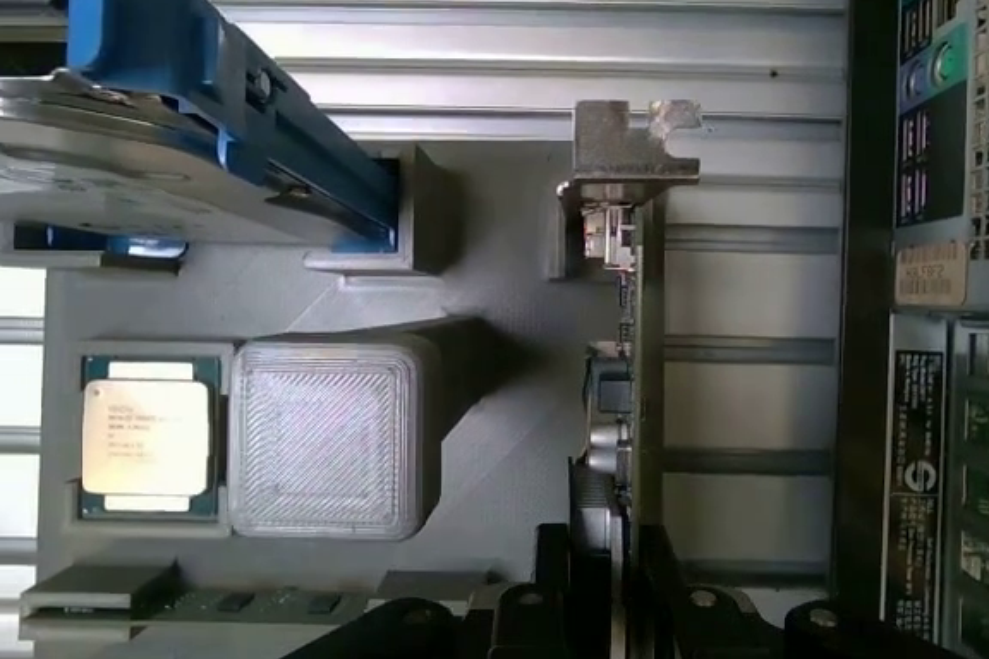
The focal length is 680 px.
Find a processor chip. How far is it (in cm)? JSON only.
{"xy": [146, 428], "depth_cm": 21.7}
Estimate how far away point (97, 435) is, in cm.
21.7
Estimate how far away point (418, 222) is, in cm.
19.4
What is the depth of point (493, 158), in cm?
23.3
